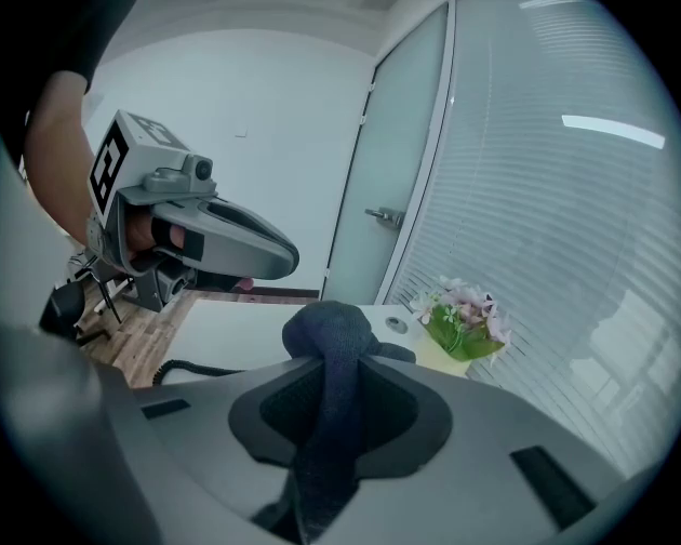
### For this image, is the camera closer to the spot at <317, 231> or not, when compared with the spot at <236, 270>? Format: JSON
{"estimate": false}

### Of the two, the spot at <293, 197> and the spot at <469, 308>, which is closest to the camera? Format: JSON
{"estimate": "spot at <469, 308>"}

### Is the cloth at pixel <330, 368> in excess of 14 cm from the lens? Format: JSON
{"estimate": false}

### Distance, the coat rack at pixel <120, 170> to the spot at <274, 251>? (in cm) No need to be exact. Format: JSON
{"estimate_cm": null}

